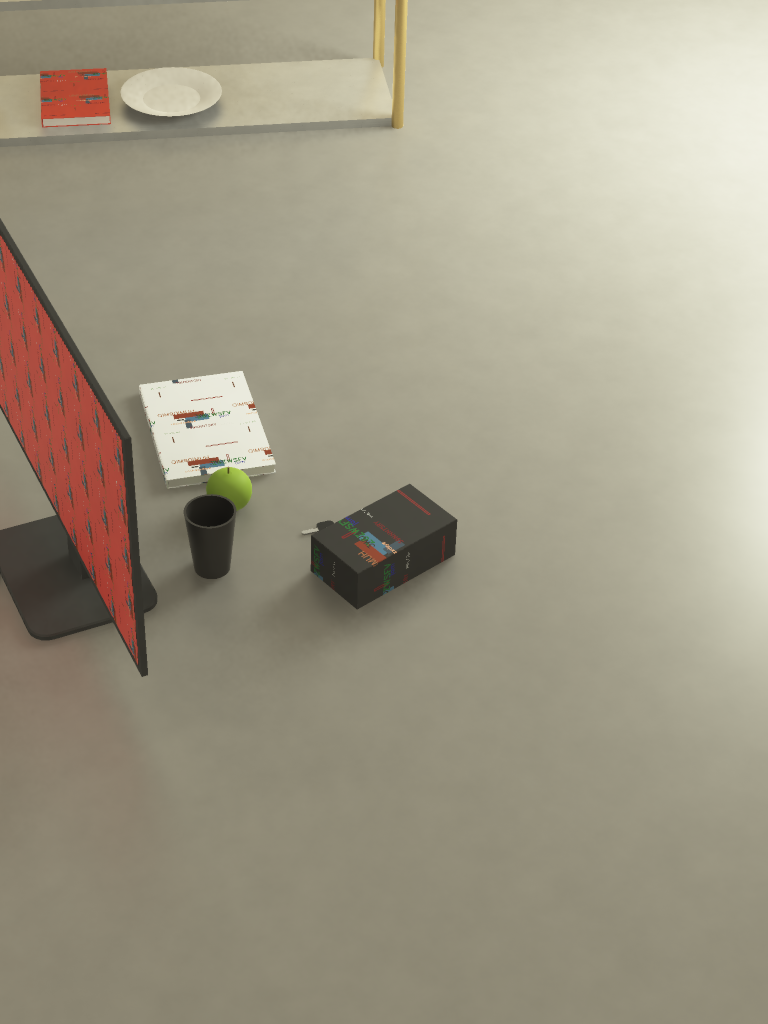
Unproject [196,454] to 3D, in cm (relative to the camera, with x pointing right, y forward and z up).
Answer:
(-25.8, 274.5, 7.9)

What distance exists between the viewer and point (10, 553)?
8.490 ft

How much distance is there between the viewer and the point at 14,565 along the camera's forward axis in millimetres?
2570

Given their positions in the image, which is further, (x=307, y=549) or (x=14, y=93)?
(x=14, y=93)

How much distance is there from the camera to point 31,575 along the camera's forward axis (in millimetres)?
2557

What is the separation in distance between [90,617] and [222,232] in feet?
3.024

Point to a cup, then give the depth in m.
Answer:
(210, 534), 2.514 m

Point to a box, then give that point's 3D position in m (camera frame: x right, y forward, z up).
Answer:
(383, 545), at (-0.001, 2.539, -0.043)

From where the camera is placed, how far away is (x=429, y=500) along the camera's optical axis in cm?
260.9

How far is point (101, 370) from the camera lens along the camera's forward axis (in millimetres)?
2914

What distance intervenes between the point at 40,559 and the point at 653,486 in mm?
838

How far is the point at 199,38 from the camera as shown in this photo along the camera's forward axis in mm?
3713

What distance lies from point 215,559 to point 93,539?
8.63 inches

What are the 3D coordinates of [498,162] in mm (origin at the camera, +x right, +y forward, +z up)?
(195, 3397, 596)

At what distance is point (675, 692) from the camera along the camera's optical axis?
2440 millimetres

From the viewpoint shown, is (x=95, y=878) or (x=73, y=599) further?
(x=73, y=599)

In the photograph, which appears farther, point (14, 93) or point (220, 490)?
point (14, 93)

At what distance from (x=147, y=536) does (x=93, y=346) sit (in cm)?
44.3

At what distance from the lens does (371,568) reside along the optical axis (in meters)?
2.511
